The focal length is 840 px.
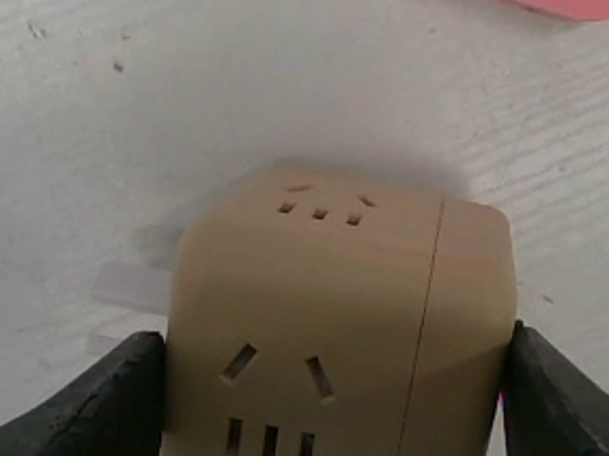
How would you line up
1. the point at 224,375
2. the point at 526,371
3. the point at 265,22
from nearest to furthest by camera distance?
1. the point at 526,371
2. the point at 224,375
3. the point at 265,22

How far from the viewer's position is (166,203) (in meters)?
0.194

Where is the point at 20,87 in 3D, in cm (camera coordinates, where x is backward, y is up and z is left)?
(-18.7, 3.1, 6.1)

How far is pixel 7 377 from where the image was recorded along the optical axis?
204 mm

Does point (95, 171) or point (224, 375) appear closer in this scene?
point (224, 375)

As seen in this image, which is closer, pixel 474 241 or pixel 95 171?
pixel 474 241

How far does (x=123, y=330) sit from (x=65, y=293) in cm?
1.6

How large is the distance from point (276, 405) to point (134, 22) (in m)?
0.092

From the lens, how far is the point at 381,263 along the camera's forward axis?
134mm

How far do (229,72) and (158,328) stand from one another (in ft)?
0.205

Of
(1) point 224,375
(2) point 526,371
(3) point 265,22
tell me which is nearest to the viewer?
(2) point 526,371

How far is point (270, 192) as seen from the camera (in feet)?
0.534

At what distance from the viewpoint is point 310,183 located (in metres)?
0.173

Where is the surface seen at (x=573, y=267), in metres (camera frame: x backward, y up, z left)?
(-0.200, -0.010, -0.066)

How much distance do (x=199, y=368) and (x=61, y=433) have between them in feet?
0.136

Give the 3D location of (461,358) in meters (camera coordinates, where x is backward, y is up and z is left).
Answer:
(-0.132, -0.021, -0.025)

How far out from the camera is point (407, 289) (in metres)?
0.131

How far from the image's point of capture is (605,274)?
201 mm

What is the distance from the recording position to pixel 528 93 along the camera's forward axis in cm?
18.9

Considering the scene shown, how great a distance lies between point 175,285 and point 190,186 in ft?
0.189

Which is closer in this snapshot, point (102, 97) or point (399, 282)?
point (399, 282)

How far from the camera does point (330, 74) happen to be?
0.187m
